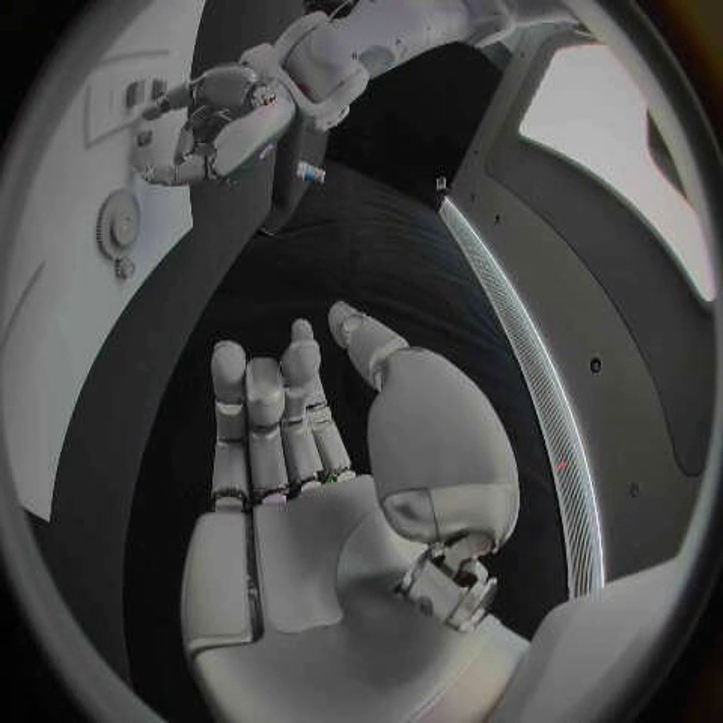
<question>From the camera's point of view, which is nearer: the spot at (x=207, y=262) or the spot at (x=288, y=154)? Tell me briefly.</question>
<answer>Should be the spot at (x=207, y=262).</answer>
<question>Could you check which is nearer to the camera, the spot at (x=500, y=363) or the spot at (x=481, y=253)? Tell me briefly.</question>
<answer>The spot at (x=500, y=363) is closer.</answer>
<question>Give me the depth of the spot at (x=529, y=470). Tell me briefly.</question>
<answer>Approximately 0.831 m.</answer>
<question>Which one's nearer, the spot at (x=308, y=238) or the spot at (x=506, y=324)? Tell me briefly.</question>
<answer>That would be the spot at (x=308, y=238).</answer>
